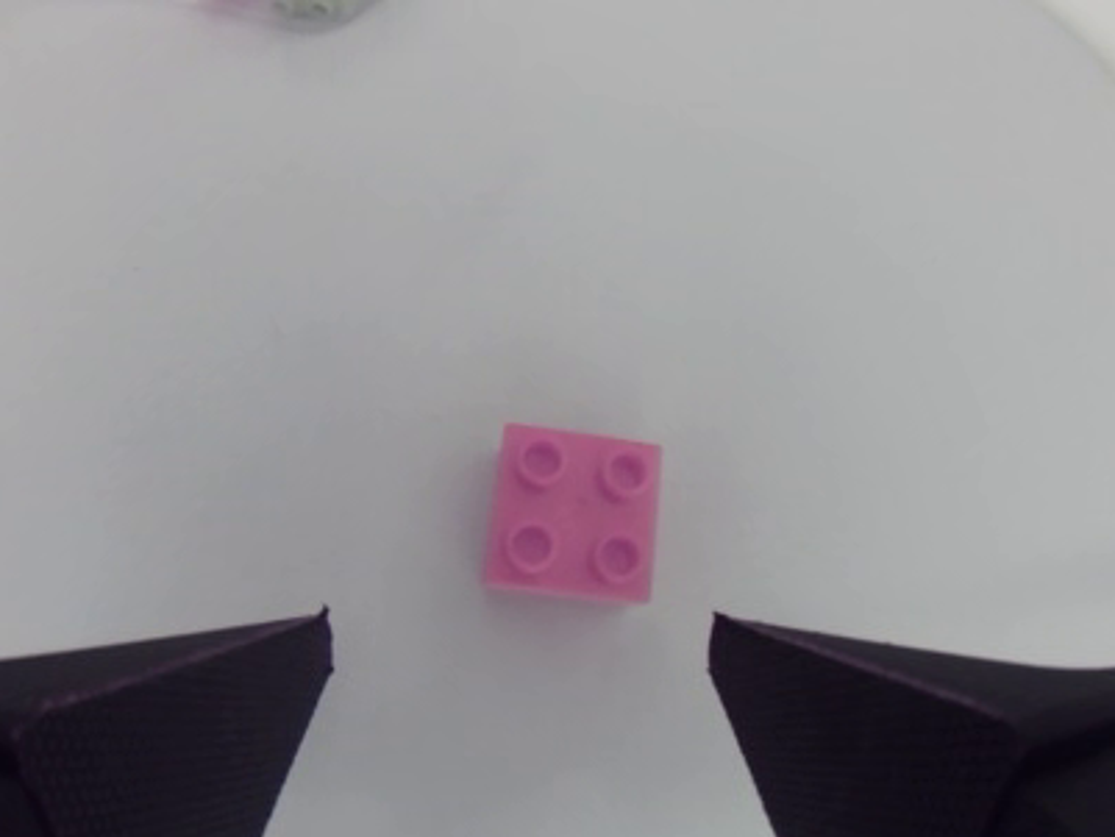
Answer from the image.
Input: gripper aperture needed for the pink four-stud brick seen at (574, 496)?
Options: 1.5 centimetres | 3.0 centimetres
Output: 3.0 centimetres
